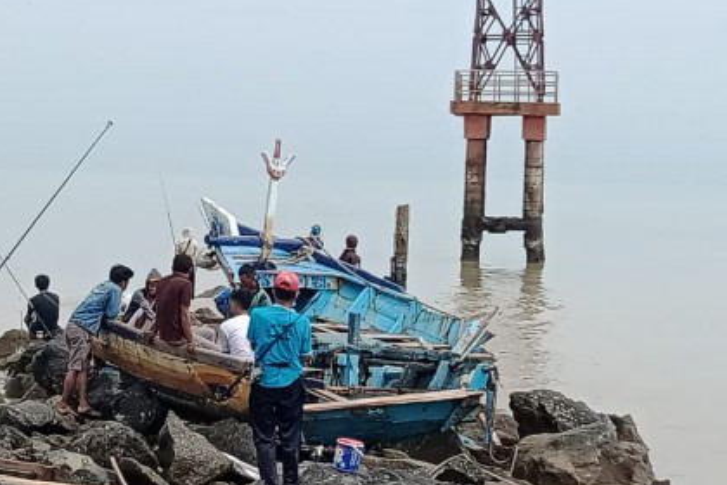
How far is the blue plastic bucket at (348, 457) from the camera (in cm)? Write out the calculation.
Endpoints: (348, 437), (348, 473)
True size ≈ 29.1 cm
Size in pixels = 473 - 437 = 36 px
Focal length ≈ 1450 px
Depth = focal length · true size / size in pixels = 1450 · 29.1 / 36 = 1172.1 cm
